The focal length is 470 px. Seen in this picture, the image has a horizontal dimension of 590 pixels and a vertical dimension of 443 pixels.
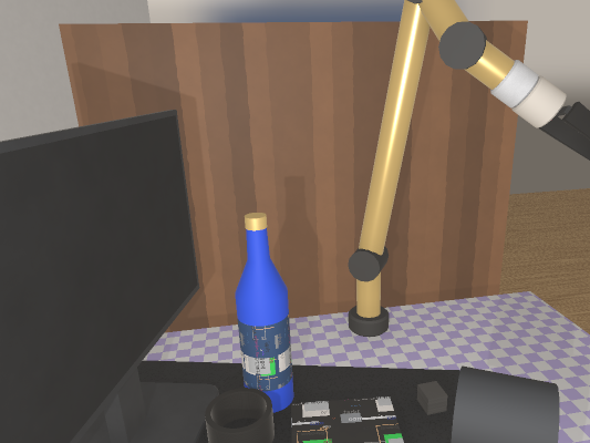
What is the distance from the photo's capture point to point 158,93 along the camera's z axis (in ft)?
3.141

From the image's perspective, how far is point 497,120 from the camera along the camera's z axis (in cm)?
105.4

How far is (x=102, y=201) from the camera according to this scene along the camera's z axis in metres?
0.576

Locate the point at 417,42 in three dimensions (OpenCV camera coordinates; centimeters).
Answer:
(19.0, -27.5, 71.7)

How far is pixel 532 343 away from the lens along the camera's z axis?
0.829 m

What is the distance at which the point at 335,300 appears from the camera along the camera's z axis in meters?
1.139

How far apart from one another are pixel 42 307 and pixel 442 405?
1.774 feet

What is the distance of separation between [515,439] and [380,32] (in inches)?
33.74

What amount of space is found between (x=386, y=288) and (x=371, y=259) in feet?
1.095

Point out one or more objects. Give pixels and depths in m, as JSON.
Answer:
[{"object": "block", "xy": [432, 398], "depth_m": 0.664}, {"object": "bottle", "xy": [264, 319], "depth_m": 0.653}, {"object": "monitor", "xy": [43, 317], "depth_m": 0.473}]

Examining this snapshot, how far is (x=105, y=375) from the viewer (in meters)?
0.577

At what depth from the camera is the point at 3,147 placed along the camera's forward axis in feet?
1.407

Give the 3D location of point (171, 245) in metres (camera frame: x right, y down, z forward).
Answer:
(-0.198, 0.039, 0.766)

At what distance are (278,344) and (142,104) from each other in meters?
0.573

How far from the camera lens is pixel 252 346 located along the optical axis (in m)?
0.669
